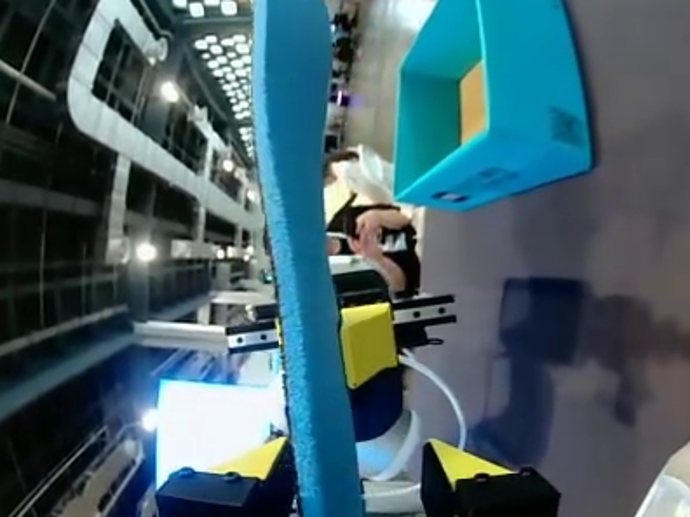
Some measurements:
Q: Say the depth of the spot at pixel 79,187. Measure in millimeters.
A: In camera coordinates, the spot at pixel 79,187 has a depth of 4990 millimeters.
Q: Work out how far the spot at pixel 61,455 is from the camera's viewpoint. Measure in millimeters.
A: The depth of the spot at pixel 61,455 is 4011 millimeters.
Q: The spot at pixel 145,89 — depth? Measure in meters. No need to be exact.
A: From the viewpoint of this photo, the spot at pixel 145,89 is 6.04 meters away.
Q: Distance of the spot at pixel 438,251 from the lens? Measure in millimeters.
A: The spot at pixel 438,251 sits 810 millimeters from the camera.
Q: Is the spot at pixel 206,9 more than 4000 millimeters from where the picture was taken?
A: yes
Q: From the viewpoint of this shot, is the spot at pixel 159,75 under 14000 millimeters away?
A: yes
